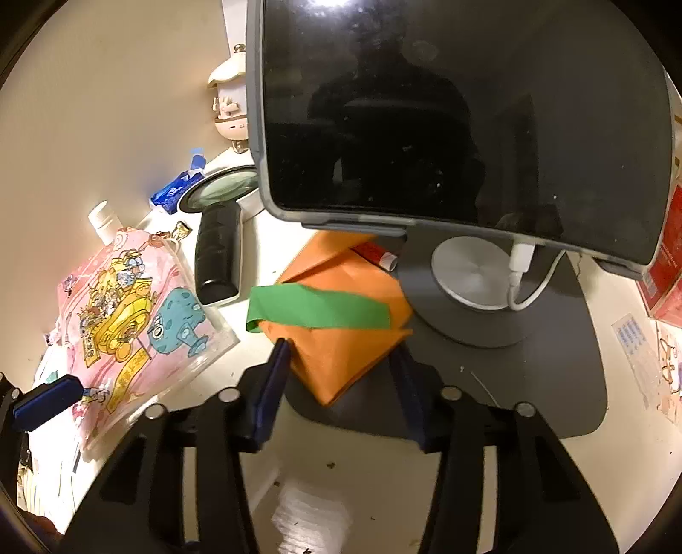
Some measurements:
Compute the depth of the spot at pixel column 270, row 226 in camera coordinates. Estimated at 21.9 cm.
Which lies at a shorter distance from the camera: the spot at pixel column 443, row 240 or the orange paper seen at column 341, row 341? The nearer one is the orange paper seen at column 341, row 341.
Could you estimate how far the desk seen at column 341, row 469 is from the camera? The camera is 9.6 cm from the desk seen at column 341, row 469.
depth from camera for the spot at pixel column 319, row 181 Around 9.2 cm.
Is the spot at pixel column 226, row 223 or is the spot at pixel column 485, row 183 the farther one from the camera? The spot at pixel column 226, row 223.
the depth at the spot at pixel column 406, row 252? That's 17.2 cm.
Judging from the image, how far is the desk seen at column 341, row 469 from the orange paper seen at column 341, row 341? Best guess: 6.1 cm.
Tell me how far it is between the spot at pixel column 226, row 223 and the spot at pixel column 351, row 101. About 14.0 cm.
